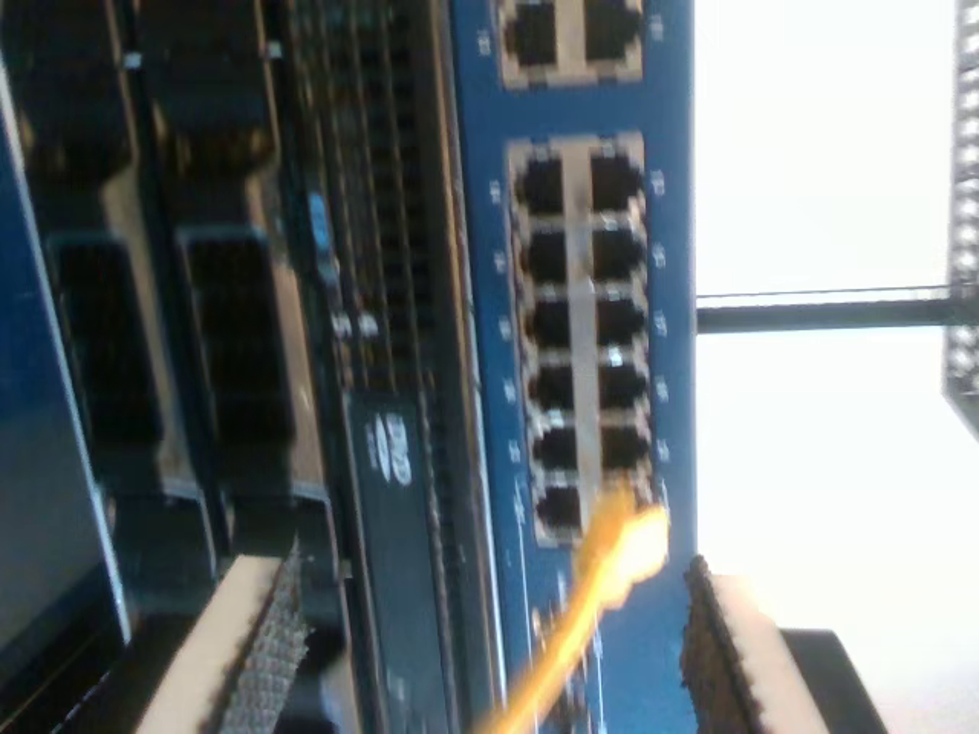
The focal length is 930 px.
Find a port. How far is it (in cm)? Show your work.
Pixel: (617, 179)
Edges: (615, 155), (618, 210)
Apparent size = sqrt((618 - 615)**2 + (210 - 155)**2) = 55 px
Actual size ~ 1.0 cm
Distance from the camera = focal length * actual size / apparent size = 930 * 1.0 / 55 = 16.9 cm
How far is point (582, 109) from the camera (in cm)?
17.4
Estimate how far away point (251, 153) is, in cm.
17.7
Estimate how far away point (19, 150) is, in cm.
18.4
